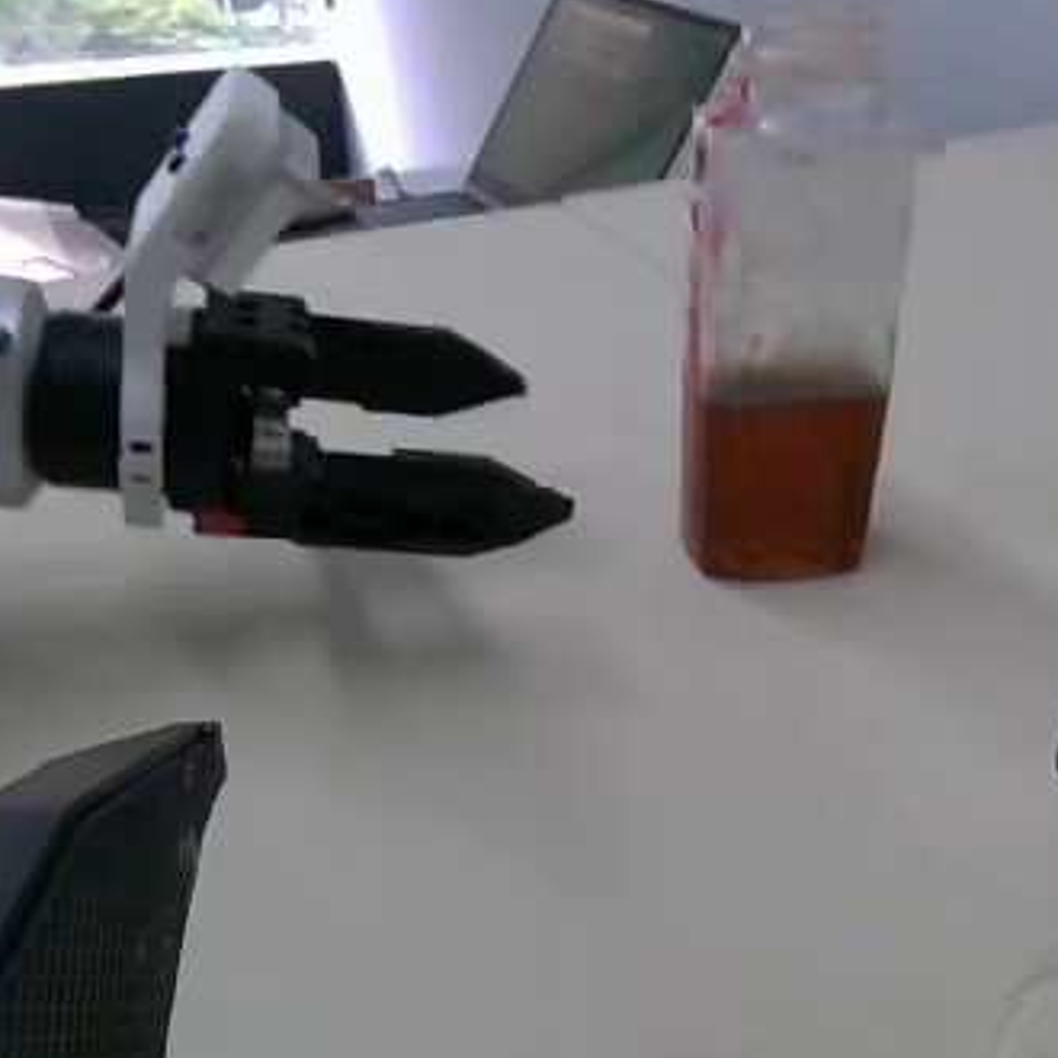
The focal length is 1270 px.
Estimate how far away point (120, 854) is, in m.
0.081
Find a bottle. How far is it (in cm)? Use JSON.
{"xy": [803, 161], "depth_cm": 34.0}
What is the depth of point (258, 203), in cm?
34.2
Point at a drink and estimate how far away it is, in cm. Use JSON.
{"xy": [780, 440], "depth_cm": 38.9}
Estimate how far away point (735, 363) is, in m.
0.375
